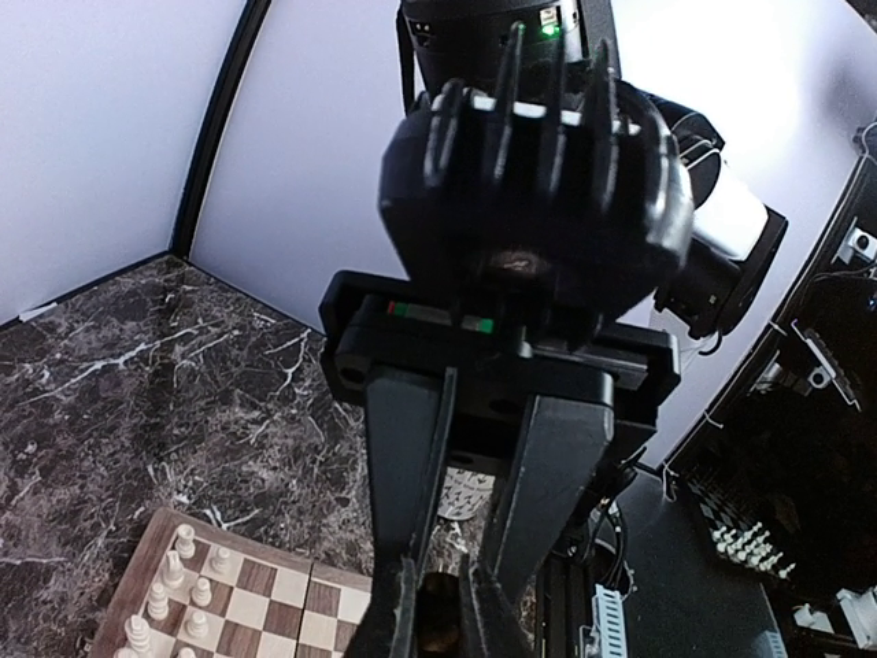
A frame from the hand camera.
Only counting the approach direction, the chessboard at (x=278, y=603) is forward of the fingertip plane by 5.6 in.
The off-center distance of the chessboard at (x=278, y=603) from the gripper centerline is 4.8 in left.
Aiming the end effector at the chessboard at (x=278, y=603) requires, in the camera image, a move down.
